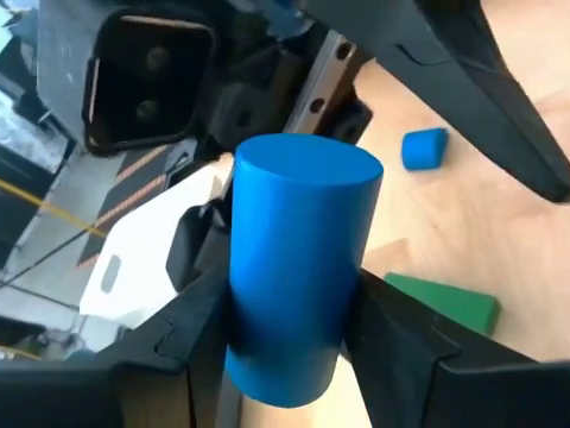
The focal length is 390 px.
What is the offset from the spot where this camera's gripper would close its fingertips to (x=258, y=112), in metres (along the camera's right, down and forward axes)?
(-0.011, -0.056, 0.025)

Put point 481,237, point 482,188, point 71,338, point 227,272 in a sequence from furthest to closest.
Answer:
point 71,338
point 482,188
point 481,237
point 227,272

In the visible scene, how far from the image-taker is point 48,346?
2.686m

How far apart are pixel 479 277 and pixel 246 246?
229mm

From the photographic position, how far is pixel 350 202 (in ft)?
0.247

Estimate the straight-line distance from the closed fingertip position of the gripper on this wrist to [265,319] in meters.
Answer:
0.026

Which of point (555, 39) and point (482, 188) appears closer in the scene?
point (482, 188)

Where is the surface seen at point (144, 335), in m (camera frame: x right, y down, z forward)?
(-0.024, 0.021, 0.064)

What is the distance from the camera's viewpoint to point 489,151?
0.086 metres

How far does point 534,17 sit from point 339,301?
0.403 meters

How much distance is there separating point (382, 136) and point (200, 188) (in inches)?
7.77

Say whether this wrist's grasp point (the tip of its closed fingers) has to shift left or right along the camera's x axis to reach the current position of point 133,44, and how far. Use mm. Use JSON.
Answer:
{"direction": "left", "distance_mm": 45}

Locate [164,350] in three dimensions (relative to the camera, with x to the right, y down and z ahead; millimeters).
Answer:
(-19, 22, 60)

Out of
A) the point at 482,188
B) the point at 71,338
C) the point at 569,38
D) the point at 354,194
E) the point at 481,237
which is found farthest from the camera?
the point at 71,338

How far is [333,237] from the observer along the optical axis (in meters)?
0.077

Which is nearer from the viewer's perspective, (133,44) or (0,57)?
(133,44)

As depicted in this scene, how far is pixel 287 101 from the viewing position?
138 mm

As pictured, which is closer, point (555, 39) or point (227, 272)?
point (227, 272)

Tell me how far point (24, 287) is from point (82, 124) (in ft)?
15.602

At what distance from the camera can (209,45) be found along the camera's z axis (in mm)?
128

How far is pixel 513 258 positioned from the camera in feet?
0.843

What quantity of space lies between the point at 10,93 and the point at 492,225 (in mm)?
5751

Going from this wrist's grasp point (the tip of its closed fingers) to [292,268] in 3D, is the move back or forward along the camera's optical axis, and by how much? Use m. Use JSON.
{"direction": "back", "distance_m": 0.031}

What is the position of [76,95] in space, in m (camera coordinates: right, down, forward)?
(-0.062, -0.035, 0.109)

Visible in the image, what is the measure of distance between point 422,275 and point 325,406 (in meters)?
0.116

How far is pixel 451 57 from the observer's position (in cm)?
8.9

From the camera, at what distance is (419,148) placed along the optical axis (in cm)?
33.5
